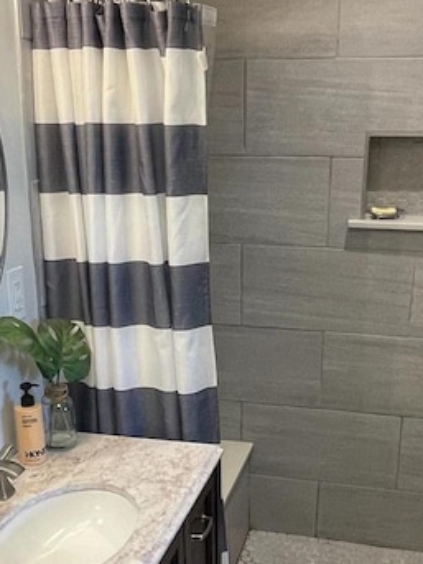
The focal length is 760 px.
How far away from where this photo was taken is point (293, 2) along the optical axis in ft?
8.90

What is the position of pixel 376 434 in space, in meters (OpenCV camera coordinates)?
(0.64, 0.60, 2.88)

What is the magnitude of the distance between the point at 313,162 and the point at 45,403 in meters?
1.34

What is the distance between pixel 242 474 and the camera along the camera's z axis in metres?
2.83

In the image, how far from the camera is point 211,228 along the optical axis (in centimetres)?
292

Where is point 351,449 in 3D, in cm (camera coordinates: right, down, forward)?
(55, 66, 291)

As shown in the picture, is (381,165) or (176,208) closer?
(176,208)

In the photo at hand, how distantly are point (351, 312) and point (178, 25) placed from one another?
1340mm

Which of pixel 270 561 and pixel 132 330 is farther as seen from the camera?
pixel 270 561

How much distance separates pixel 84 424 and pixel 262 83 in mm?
1390

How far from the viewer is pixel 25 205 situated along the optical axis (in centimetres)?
198

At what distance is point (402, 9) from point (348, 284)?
92 centimetres

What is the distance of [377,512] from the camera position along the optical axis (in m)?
2.92

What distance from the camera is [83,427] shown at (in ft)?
6.85

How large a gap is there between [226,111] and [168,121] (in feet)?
3.23

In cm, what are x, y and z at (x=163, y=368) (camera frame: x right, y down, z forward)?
(-13, 23, 200)

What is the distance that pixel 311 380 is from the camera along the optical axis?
2905 millimetres

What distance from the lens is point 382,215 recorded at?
2766 millimetres

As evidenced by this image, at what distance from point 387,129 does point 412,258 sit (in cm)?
45

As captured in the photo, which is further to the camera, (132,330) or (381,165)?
(381,165)

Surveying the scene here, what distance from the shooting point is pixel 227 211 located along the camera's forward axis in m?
2.88
